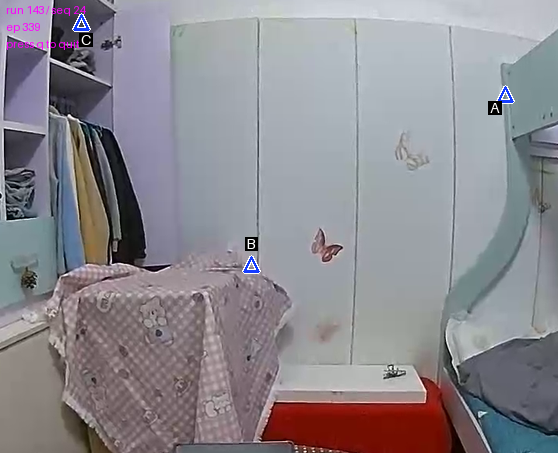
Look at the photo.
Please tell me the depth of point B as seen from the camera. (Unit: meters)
1.94m
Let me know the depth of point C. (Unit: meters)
1.82m
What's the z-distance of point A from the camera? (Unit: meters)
1.79m
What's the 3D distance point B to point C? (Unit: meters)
1.29m
